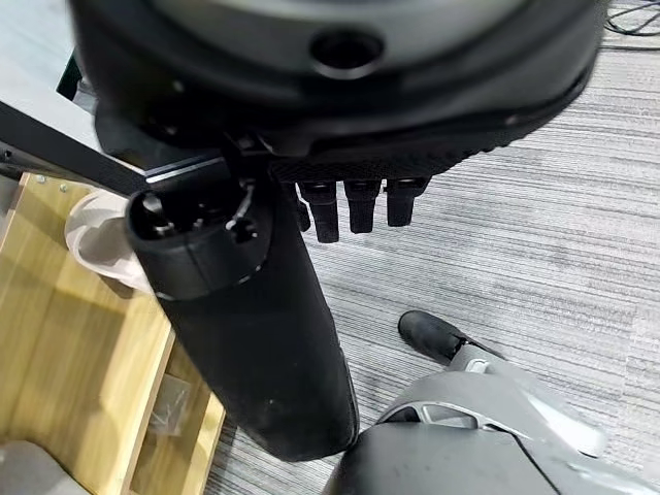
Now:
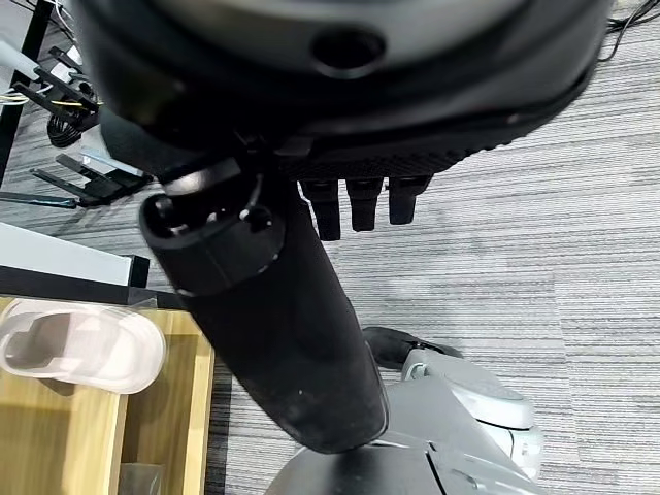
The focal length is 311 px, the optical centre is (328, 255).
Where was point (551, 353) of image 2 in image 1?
[607, 387]
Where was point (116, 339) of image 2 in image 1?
hidden
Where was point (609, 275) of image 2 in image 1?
out of view
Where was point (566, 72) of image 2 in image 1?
on the gripper
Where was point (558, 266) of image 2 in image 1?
[644, 300]
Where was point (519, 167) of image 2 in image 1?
[633, 181]
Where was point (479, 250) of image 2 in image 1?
[560, 261]
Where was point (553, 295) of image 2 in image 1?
[629, 329]
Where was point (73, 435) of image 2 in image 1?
[124, 338]
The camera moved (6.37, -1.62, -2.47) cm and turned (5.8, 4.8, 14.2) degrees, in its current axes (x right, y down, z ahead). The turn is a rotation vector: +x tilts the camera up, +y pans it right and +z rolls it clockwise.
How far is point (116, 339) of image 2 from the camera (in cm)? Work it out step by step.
Same point in image 1: hidden, so can't triangulate
Depth by eye ≈ 37.1 cm
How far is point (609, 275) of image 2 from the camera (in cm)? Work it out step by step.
Same point in image 1: out of view, so can't triangulate
Depth by eye ≈ 53.6 cm
